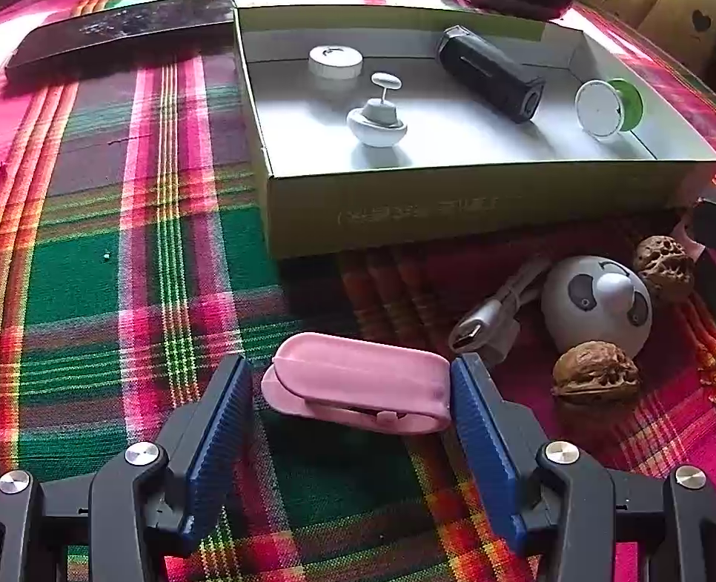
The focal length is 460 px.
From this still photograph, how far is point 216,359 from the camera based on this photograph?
0.13 m

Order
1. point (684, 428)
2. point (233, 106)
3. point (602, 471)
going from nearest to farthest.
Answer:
1. point (602, 471)
2. point (684, 428)
3. point (233, 106)

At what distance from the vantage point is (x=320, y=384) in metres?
0.11

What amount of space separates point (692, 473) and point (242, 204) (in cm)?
16.4

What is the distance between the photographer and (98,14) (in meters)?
0.24

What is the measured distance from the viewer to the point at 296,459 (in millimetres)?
118

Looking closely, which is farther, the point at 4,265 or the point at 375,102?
the point at 375,102

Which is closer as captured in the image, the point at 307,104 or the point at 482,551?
the point at 482,551

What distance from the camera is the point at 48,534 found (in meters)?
0.06

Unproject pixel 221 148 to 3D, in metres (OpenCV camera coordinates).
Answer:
(-0.059, -0.061, 0.185)

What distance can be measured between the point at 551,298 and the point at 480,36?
19.4 cm

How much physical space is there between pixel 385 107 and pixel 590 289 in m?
0.11

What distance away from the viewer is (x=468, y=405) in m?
0.10

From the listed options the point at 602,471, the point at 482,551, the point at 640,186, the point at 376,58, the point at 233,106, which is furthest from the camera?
the point at 376,58

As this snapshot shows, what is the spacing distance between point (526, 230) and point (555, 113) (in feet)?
0.37

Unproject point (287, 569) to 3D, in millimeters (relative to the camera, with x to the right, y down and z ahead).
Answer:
(-17, 72, 100)

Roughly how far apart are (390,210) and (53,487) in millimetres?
121

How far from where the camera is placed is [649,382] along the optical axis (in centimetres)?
14.4

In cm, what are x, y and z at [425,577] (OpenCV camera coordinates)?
(1.8, 7.6, 10.2)

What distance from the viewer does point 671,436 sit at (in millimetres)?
131

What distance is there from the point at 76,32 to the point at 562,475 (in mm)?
337

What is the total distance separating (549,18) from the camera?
0.35m

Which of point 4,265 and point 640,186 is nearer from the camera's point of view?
point 4,265
